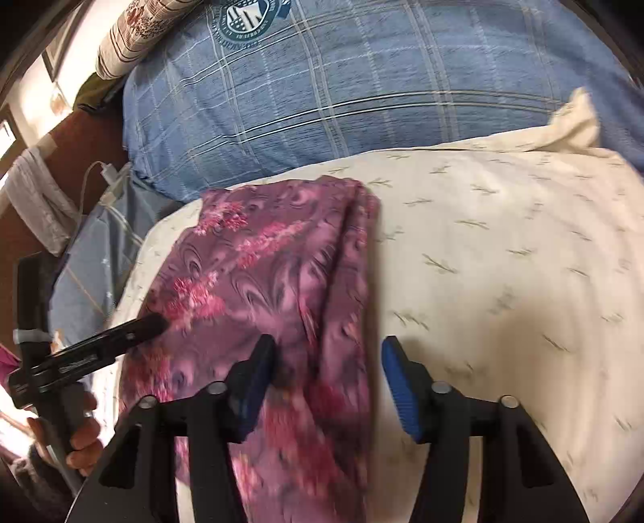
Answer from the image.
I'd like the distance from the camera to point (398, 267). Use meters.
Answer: 0.170m.
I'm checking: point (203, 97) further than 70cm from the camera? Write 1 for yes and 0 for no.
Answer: 0
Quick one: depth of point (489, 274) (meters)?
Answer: 0.139m.
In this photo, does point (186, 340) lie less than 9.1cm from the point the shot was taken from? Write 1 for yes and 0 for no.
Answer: 0
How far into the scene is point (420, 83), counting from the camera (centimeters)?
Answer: 22.5cm.
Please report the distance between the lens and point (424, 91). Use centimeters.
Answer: 22.9cm.
